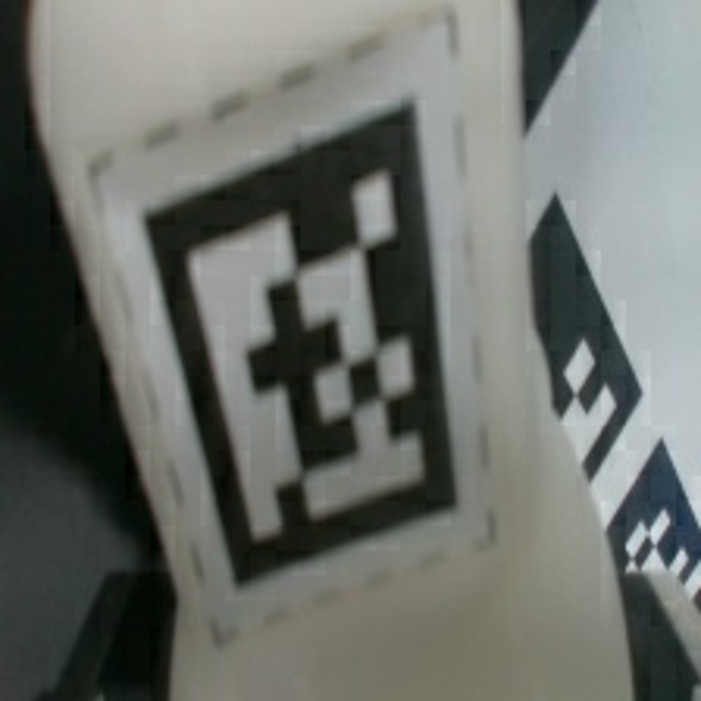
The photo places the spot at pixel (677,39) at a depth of 99 mm.
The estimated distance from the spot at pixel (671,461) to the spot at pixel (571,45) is 85 mm.
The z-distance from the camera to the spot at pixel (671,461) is 140 mm.
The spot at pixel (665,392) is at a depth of 129 mm.
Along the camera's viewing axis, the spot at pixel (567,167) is 98 mm out.
